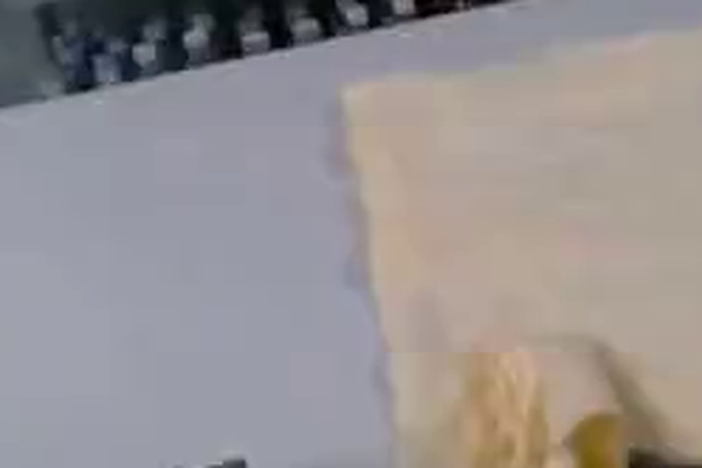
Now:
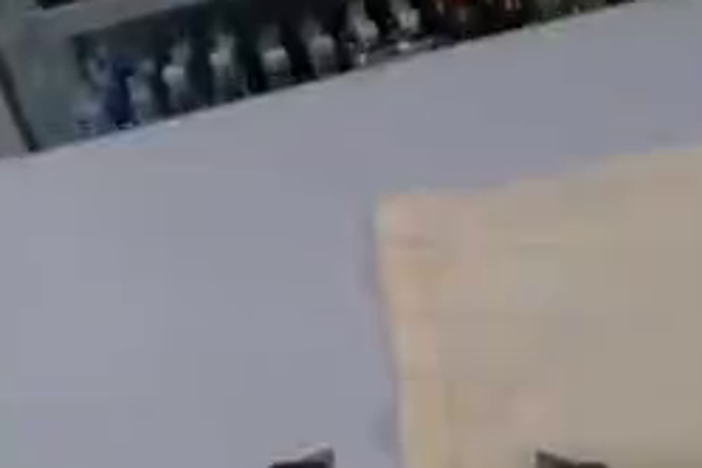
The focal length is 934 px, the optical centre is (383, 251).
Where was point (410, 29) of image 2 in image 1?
[404, 14]
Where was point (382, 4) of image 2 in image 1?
out of view
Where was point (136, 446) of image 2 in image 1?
out of view
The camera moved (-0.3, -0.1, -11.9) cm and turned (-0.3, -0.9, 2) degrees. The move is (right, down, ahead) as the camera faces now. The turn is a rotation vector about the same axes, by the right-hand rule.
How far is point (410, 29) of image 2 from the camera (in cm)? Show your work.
In image 1: (404, 14)
Lens distortion: small
With the camera's turn undone = (404, 14) rotated by (0.3, 0.9, -2) degrees = (410, 8)
Disparity in y = 8 − 29 = -21 px
Pixels from centre = 8 − 251 = -243 px
Depth = (focal length × move down − pixels from centre × move ahead) ÷ disparity = (934 × (-0.1) − (-243) × (-11.9)) ÷ (-21) = (-93.4 − 2891.7) ÷ (-21) = -2985.1 ÷ (-21) = 142.1 cm
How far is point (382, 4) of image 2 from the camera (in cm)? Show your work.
In image 1: out of view, so can't triangulate
Depth ≈ 154.0 cm
